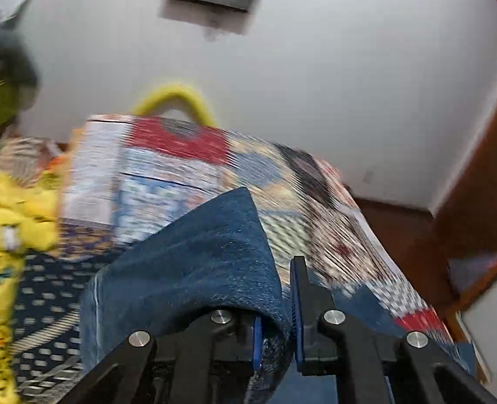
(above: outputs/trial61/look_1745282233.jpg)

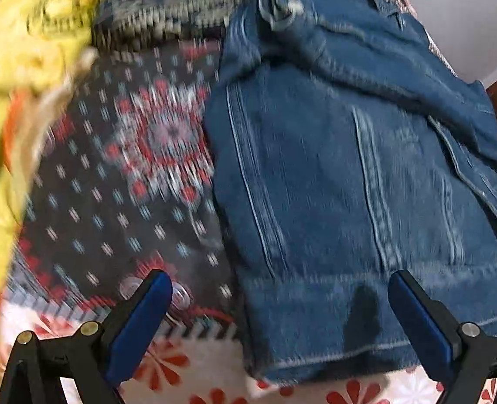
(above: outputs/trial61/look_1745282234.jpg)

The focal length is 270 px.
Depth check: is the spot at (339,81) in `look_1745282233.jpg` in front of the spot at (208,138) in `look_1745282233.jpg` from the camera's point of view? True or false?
false

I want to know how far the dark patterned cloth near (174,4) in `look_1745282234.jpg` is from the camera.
22.1 centimetres

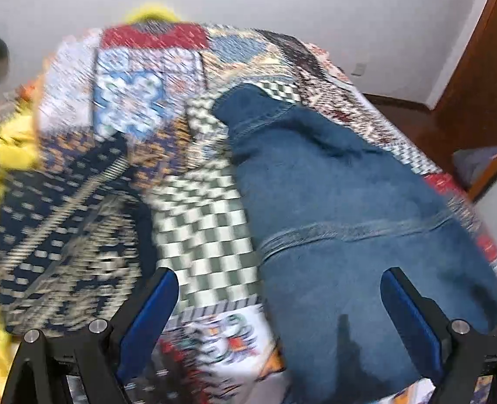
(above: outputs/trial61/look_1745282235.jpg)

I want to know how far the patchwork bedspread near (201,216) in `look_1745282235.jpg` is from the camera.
26.5 centimetres

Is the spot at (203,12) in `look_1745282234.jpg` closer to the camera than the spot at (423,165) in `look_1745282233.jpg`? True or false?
true

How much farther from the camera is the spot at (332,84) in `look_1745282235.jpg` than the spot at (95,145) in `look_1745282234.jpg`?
41.4 centimetres

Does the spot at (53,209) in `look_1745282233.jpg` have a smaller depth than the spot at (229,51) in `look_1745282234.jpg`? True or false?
false

